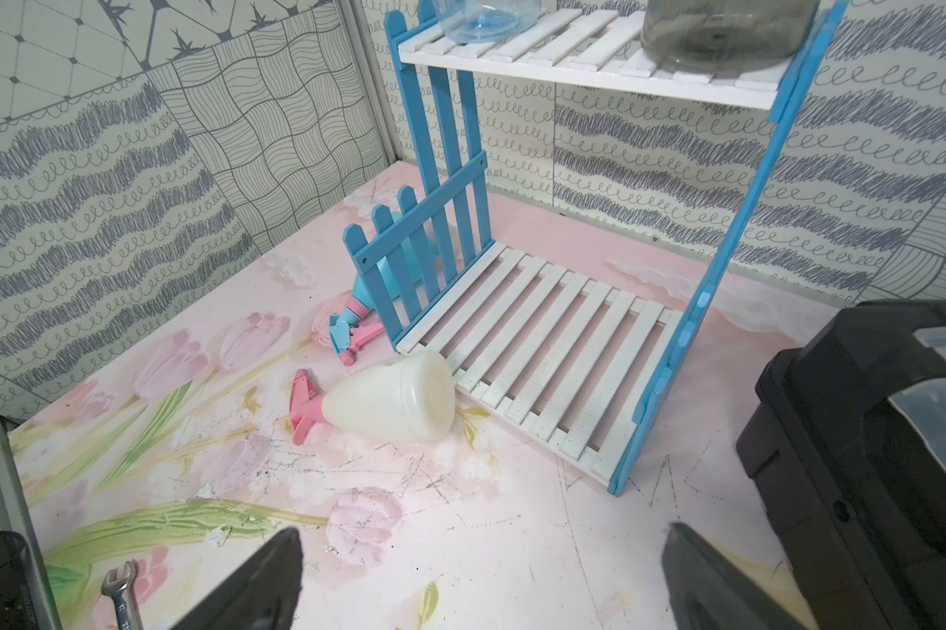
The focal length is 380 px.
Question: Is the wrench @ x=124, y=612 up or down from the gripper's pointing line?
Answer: down

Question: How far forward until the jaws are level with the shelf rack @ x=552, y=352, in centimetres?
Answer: approx. 30.7 centimetres

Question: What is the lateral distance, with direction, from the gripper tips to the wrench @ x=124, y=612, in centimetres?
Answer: left 31.1 centimetres

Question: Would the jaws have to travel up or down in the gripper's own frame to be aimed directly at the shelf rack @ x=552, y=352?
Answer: down

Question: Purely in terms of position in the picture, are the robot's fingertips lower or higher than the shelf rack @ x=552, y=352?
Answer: lower

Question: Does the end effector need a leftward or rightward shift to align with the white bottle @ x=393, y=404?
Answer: left

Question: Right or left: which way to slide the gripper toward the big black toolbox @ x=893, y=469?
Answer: right

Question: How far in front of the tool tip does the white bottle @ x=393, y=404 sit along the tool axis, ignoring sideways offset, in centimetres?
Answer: approx. 21.7 centimetres

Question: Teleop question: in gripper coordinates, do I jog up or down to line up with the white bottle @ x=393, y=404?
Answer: down

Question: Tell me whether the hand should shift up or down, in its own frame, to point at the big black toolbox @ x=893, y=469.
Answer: down

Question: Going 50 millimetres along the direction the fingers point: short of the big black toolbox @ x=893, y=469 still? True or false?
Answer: true

